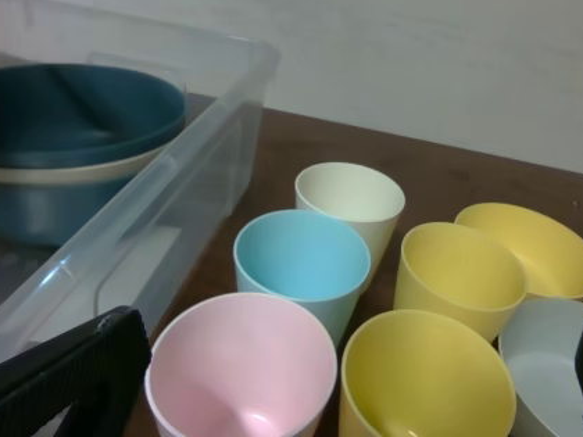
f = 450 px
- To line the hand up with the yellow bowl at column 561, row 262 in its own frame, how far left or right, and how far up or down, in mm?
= right 177, down 152
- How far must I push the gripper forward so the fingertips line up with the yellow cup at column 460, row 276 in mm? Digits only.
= 185
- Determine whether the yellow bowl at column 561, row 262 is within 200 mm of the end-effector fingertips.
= no
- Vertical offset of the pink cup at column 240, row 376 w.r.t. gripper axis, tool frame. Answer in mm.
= down 120
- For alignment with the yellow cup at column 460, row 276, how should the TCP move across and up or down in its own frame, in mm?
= right 71, down 115
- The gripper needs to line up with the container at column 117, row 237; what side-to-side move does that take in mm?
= left 92
